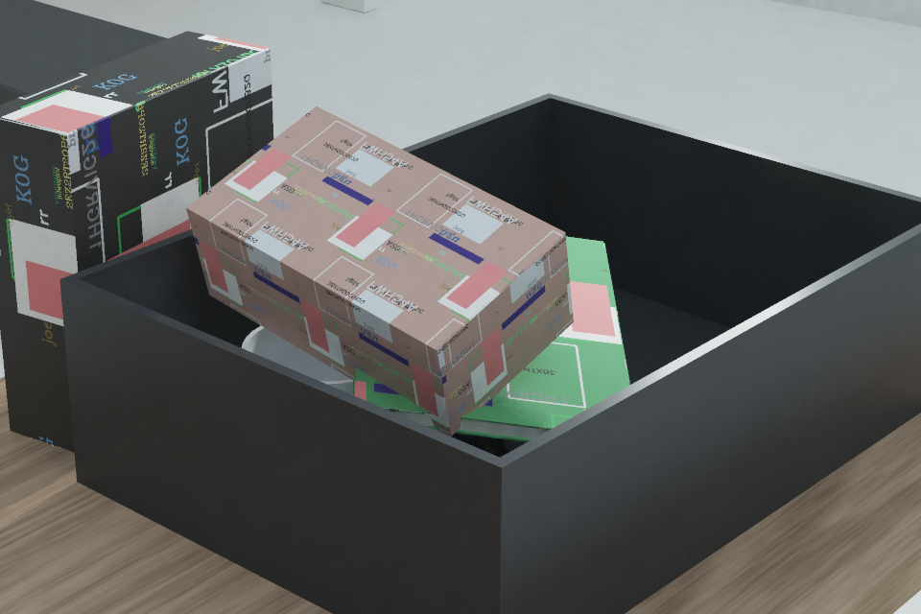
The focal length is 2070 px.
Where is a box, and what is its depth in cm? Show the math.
Location: (384, 265)
Endpoints: (231, 171), (539, 353)
Size in pixels = √((539 − 231)² + (353 − 171)²) = 358 px
Actual size ≈ 18.7 cm
Depth = focal length × actual size ÷ size in pixels = 2070 × 18.7 ÷ 358 = 108.1 cm
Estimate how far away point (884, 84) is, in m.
3.712
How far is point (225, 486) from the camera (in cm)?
103.2
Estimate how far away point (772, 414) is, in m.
1.064
